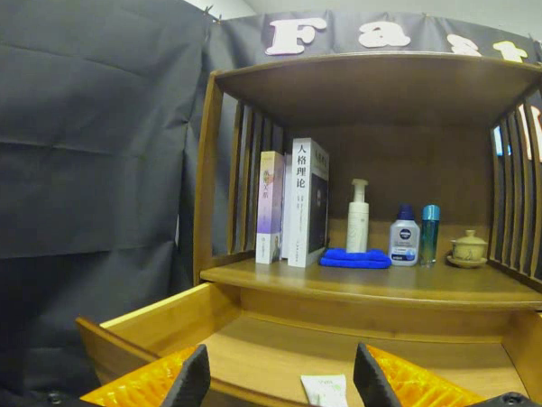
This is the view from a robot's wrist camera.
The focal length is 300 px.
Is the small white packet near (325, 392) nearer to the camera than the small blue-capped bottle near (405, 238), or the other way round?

The small white packet

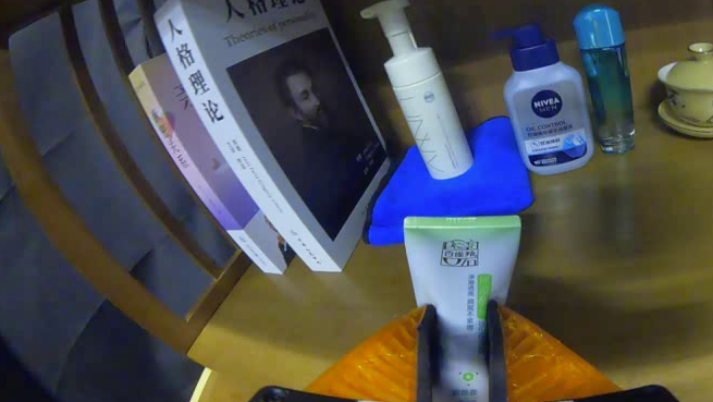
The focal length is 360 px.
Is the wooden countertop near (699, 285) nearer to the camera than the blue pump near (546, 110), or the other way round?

The wooden countertop

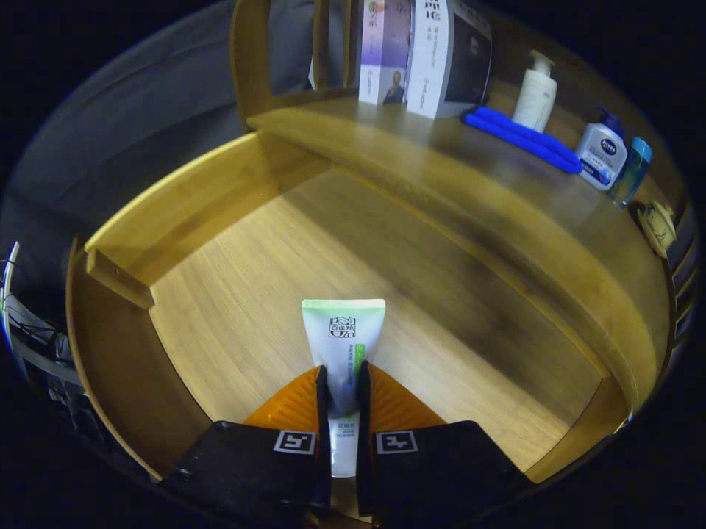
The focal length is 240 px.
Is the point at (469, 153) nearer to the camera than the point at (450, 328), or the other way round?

The point at (469, 153)

